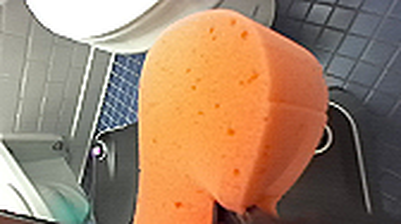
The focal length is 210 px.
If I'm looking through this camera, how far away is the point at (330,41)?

Maybe 528 millimetres.

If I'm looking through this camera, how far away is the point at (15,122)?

Maybe 841 millimetres.

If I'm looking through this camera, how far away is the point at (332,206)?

Maybe 291 millimetres.

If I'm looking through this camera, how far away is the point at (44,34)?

Maybe 776 millimetres.

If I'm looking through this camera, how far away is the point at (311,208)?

Maybe 304 millimetres.

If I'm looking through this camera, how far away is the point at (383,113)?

Maybe 473 millimetres.

